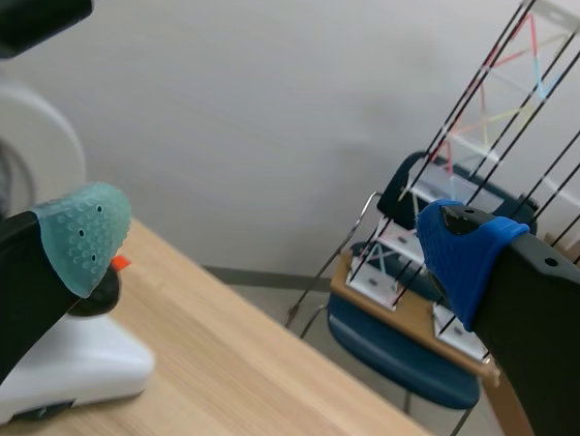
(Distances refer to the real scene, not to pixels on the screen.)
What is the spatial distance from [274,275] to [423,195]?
88.9cm

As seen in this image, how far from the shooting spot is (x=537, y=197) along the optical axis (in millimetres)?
1811

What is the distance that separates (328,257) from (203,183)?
691mm

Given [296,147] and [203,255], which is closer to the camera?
[296,147]

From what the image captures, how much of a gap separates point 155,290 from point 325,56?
3.127 ft

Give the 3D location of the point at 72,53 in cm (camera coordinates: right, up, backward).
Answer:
(-55.1, 41.7, -101.9)

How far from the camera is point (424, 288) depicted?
1242 mm

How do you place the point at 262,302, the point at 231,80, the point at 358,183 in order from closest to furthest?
the point at 231,80 < the point at 358,183 < the point at 262,302

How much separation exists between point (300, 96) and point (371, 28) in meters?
0.29

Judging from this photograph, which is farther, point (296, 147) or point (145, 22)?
point (296, 147)

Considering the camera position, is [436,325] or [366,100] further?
[366,100]

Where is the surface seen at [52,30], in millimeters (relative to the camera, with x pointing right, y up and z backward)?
(-123, 97, -207)

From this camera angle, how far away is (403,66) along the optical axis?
4.232ft

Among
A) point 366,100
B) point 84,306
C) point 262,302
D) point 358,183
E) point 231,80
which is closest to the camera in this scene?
point 84,306

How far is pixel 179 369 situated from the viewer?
1.390 ft

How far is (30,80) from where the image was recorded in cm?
102.9

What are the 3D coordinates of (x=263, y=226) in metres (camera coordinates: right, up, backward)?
(-0.104, -0.031, -1.588)

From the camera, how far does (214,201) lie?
4.743 feet

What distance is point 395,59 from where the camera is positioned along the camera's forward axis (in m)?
1.27

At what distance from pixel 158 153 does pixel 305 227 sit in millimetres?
655

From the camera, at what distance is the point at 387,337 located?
1082mm

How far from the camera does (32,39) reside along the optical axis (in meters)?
0.20

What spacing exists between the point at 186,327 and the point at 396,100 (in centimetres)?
114.8
